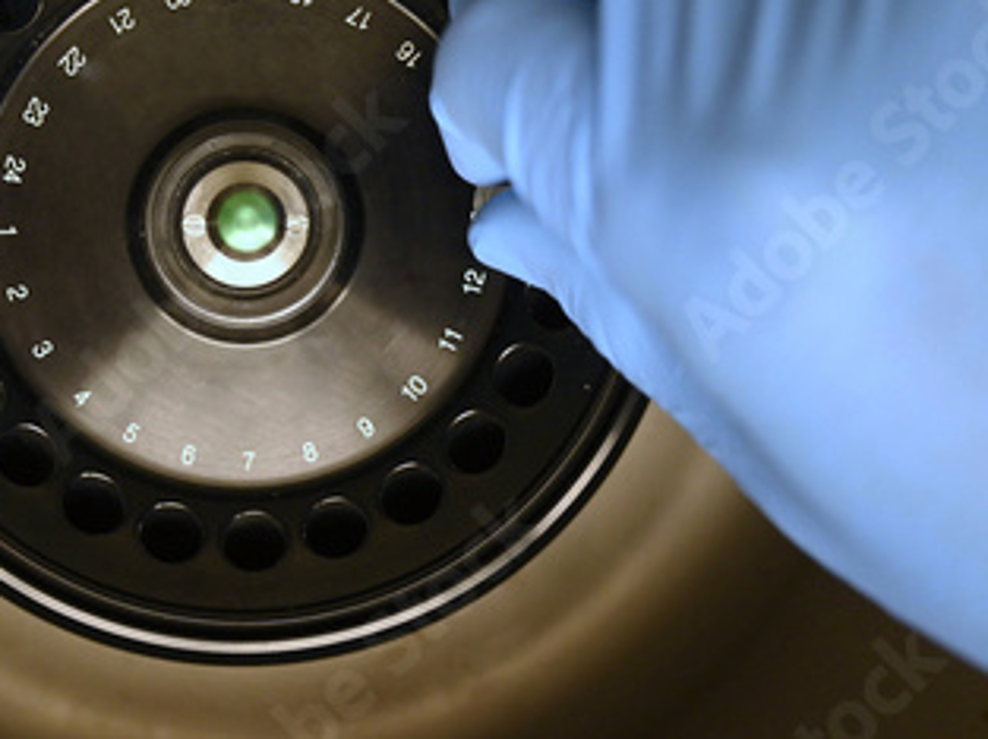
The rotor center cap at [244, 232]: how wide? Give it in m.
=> It's about 0.040m across.
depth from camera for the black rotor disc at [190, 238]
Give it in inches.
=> The camera is 16.2in from the black rotor disc at [190, 238].
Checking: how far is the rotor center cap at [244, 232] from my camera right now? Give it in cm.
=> Roughly 41.1cm.
